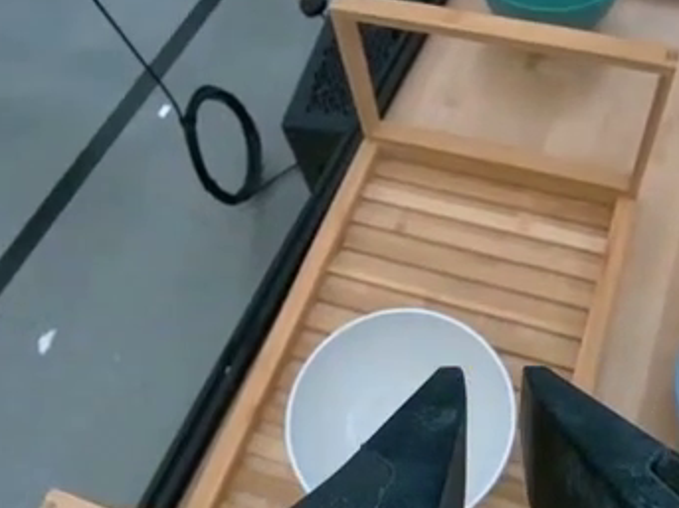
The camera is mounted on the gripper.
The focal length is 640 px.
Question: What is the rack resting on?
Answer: A light wooden tabletop

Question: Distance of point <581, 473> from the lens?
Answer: 2.8 inches.

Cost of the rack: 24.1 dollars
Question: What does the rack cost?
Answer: 24.1 dollars

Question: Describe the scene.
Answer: A robot gripper with two dark fingers is over a white bowl on a slatted wooden rack. The rack sits at the edge of a light wooden table, with part of a green object at the top. To the left is a grey floor with a dark stripe and a looped black cable.

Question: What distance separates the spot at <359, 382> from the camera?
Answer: 18.2 inches.

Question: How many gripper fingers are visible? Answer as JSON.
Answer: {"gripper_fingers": 2}

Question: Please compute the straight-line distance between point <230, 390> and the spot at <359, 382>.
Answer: 4.4 inches.

